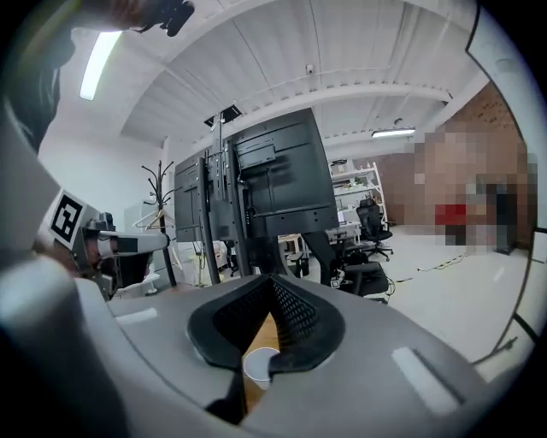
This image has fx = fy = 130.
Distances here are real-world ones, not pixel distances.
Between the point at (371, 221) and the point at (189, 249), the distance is 3.09 metres.
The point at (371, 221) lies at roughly 1.94 metres from the camera.
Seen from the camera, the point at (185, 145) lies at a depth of 2.24 metres.
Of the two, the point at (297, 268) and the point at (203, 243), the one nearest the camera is the point at (203, 243).
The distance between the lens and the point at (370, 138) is 2.47 metres.
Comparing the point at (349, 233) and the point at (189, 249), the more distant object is the point at (349, 233).
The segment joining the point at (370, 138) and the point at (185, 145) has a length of 4.34 metres.
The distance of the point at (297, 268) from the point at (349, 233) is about 1.65 metres.
